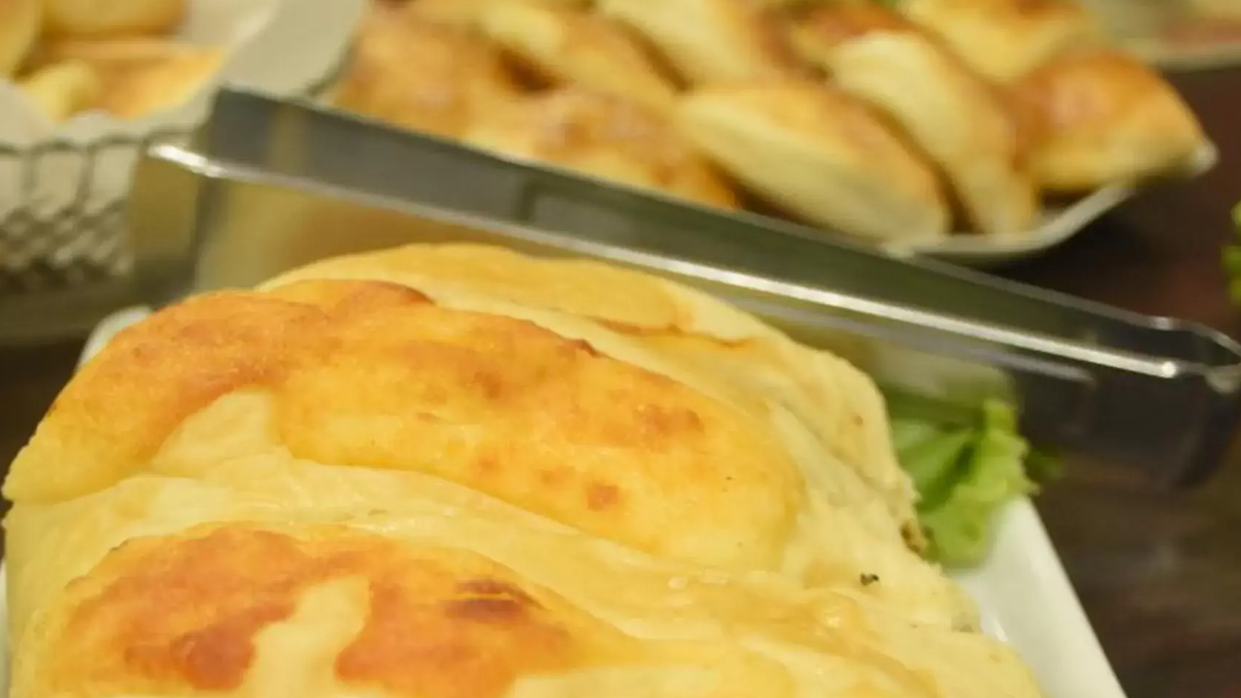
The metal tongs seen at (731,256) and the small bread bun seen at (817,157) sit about 0.077 m from each other.
